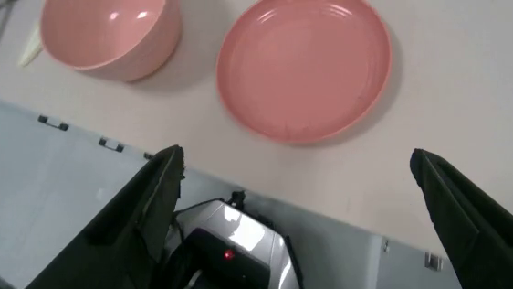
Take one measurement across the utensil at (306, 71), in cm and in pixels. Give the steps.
Actual size ~ 17.7 cm
Edge pixels: (216, 71), (389, 71)
Apparent size = 389 - 216 = 173 px
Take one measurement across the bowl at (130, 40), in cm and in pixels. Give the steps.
Actual size ~ 14.1 cm
Edge pixels: (42, 40), (178, 40)
Apparent size = 178 - 42 = 136 px
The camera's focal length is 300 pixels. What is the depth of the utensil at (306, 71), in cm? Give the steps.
Depth = focal length * actual size / apparent size = 300 * 17.7 / 173 = 30.7 cm
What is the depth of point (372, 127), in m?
0.286
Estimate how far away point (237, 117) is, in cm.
30.7
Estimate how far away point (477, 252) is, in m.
0.084
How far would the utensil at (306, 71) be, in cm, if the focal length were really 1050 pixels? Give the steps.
Depth = focal length * actual size / apparent size = 1050 * 17.7 / 173 = 107.4 cm
